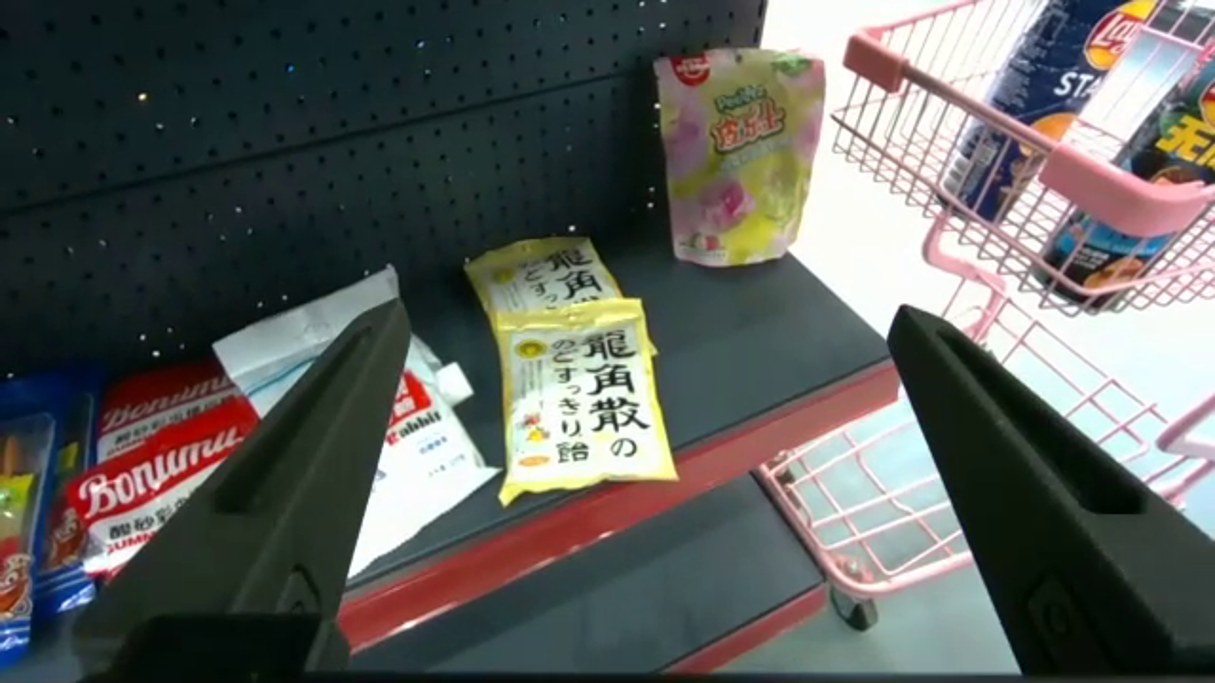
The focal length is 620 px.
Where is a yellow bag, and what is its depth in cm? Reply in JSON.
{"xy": [579, 395], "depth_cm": 50.1}
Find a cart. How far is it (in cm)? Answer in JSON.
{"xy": [855, 484], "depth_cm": 104.6}
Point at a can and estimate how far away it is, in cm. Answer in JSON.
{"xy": [1083, 31], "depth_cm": 44.1}
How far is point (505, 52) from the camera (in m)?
0.524
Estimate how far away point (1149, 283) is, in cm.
44.7
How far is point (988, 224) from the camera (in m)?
0.517
